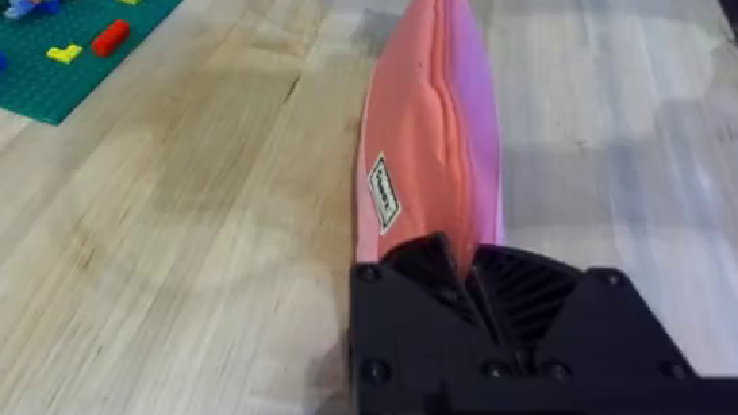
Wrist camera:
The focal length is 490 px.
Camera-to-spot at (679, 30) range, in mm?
490 millimetres
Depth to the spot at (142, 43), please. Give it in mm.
349 millimetres
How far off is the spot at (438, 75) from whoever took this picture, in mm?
204 millimetres
